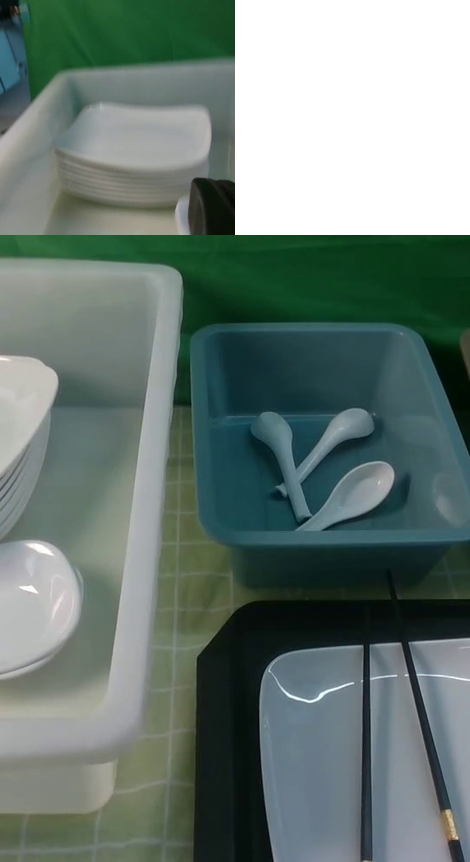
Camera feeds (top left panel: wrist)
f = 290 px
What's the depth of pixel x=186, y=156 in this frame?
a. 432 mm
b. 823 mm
a
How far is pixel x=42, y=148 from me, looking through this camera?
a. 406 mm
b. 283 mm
a
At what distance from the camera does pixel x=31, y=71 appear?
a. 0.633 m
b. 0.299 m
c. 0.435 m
a
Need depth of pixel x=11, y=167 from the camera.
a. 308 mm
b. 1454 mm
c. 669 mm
a
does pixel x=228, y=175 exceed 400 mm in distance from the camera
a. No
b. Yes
b
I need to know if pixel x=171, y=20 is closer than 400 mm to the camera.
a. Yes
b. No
b
